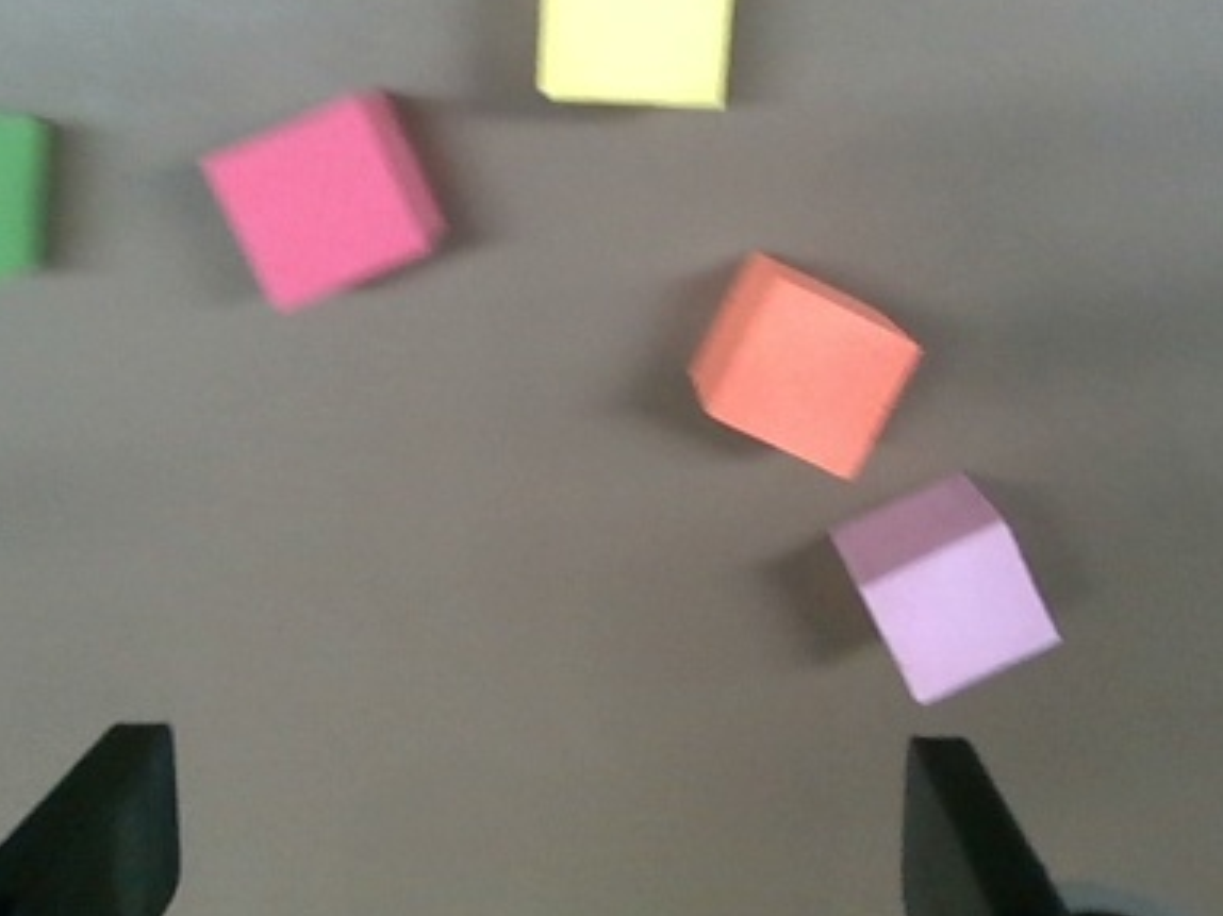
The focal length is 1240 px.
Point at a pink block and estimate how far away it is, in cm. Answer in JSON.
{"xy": [943, 592], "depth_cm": 49.5}
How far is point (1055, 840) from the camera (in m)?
0.593
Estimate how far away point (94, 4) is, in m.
0.479
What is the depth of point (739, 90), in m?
0.500
